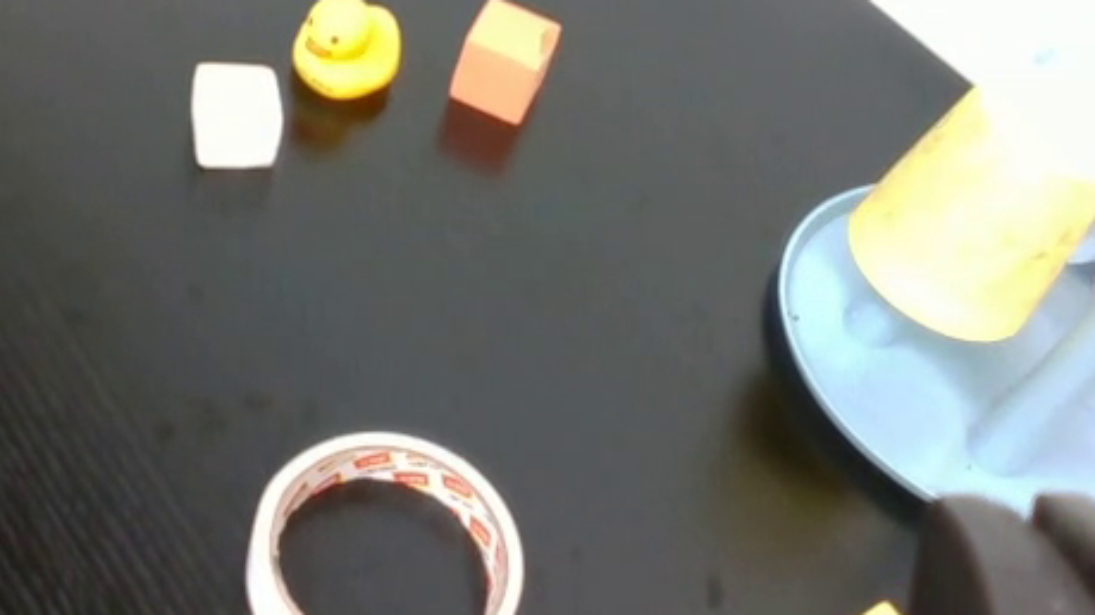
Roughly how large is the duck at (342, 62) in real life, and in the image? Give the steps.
True size ≈ 4.5 cm
Opposite edges: (326, 96), (371, 5)
Size in the image = √((371 - 326)² + (96 - 5)²) = 102 px
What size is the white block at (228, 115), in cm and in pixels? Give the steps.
True size ≈ 3.7 cm
Opposite edges: (192, 115), (282, 115)
Size in the image = 282 - 192 = 90 px
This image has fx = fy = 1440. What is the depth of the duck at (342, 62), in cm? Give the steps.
Distance = focal length × true size / size in the image = 1440 × 4.5 / 102 = 63.5 cm
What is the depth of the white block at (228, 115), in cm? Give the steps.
Distance = focal length × true size / size in the image = 1440 × 3.7 / 90 = 59.2 cm
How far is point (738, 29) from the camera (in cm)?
71.3
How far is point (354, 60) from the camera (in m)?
0.621
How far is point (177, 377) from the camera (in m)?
0.506
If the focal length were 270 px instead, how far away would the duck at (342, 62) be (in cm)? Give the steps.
Distance = focal length × true size / size in the image = 270 × 4.5 / 102 = 11.9 cm
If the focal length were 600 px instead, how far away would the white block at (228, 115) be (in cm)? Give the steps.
Distance = focal length × true size / size in the image = 600 × 3.7 / 90 = 24.7 cm
